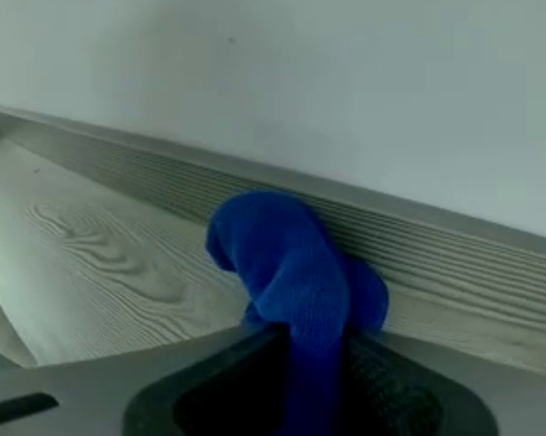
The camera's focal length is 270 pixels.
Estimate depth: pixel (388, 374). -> ~6.9 cm
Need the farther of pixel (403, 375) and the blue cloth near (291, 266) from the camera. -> the blue cloth near (291, 266)
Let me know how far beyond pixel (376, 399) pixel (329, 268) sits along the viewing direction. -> ~2.9 cm
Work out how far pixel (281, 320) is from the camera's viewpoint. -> ~10.0 cm
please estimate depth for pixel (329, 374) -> ~9.1 cm
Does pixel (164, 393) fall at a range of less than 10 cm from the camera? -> yes
